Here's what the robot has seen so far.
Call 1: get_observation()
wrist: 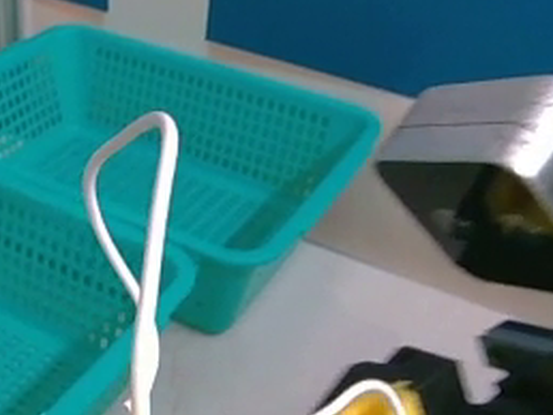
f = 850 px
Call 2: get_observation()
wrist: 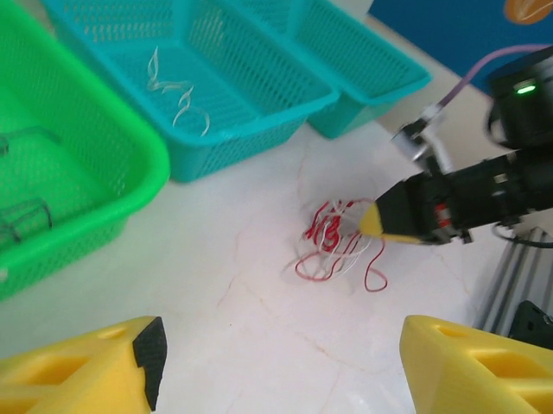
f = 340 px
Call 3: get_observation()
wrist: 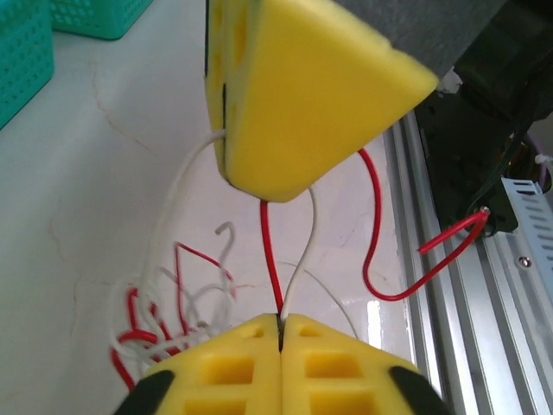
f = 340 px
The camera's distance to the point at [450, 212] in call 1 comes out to 7in.
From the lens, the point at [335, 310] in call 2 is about 14in away.
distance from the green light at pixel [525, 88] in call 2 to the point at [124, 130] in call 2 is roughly 13in
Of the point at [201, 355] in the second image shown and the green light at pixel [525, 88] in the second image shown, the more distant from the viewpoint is the point at [201, 355] in the second image shown.
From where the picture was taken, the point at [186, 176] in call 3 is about 11in away.
